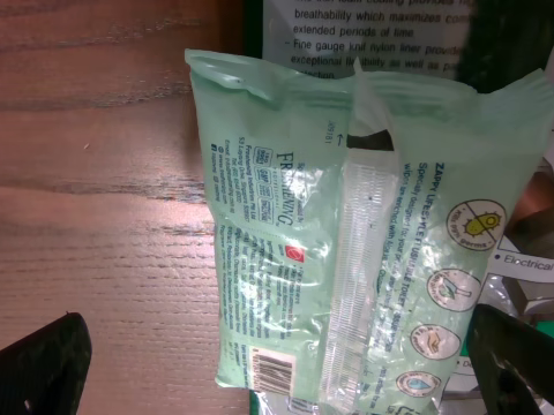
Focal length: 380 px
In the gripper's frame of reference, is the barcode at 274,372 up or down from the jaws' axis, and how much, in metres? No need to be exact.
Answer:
Down 0.04 metres.
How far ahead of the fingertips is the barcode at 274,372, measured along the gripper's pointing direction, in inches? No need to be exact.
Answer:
1 inch.
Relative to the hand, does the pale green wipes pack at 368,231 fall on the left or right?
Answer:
Right.
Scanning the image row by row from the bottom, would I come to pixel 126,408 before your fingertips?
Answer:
Yes.
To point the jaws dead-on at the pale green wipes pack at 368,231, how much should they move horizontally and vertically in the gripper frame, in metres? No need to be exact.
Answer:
Right 0.02 metres / up 0.03 metres.
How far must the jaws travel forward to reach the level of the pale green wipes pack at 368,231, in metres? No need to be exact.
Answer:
0.01 metres.
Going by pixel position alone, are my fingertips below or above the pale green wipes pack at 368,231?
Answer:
Below.
